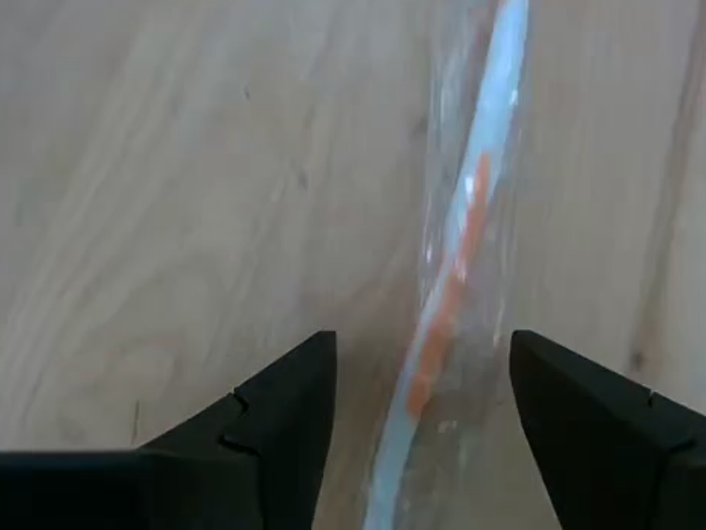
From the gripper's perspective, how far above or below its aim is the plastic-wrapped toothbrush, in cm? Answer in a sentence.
According to the wrist camera, the plastic-wrapped toothbrush sits relative to the claw's center line at 3.5cm up.
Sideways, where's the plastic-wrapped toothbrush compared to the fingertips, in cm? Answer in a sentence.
Compared with the fingertips, the plastic-wrapped toothbrush sits off to the side by 1.5cm right.
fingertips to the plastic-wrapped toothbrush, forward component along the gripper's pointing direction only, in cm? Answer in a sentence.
The fingertips would draw even with the plastic-wrapped toothbrush after a forward move of 2.2cm.
